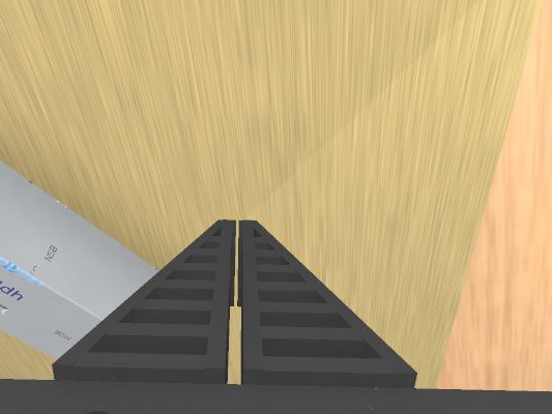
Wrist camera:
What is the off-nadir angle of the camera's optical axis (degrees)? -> 43
